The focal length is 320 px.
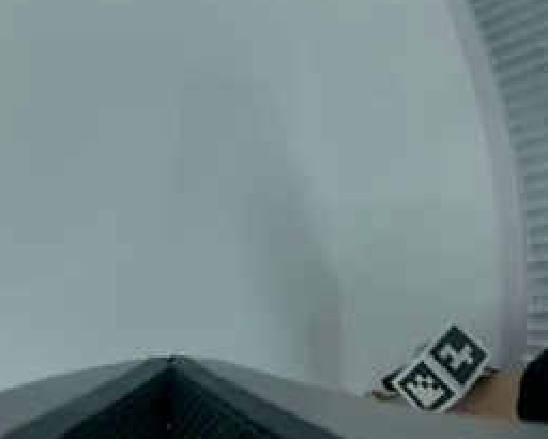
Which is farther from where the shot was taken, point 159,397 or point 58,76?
point 58,76

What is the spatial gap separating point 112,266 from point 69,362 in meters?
0.13

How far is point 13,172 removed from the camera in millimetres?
274

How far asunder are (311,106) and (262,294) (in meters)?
0.36

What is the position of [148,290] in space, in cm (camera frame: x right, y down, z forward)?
(-15.1, 9.0, 37.4)

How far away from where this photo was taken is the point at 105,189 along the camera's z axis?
346 millimetres

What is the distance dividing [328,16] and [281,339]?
0.62 m

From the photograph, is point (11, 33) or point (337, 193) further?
point (337, 193)

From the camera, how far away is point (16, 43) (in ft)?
0.90

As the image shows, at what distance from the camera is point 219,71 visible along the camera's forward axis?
47.6 cm

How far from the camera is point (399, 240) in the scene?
562 millimetres

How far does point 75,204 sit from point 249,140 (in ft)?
0.93

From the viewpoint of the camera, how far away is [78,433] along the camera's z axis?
0.176ft

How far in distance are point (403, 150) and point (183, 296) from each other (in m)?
0.42

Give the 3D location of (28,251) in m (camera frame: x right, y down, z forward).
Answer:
(-0.260, 0.039, 0.281)

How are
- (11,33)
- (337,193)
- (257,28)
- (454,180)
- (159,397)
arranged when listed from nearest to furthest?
(159,397)
(11,33)
(454,180)
(257,28)
(337,193)

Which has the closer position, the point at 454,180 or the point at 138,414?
the point at 138,414

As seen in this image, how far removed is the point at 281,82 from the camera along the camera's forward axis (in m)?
0.56

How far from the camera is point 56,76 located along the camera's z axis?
310 millimetres

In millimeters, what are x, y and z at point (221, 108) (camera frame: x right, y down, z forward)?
(-74, -169, 472)

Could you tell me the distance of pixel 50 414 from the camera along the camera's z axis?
5.5 cm

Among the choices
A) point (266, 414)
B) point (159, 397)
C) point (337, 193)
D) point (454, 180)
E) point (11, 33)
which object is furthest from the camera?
point (337, 193)

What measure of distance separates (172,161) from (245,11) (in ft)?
1.10
